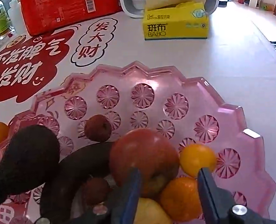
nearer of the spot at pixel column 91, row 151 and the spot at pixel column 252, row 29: the spot at pixel column 91, row 151
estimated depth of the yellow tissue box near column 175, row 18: 35cm
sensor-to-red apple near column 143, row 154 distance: 16cm
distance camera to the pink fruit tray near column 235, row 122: 17cm
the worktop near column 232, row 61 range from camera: 32cm
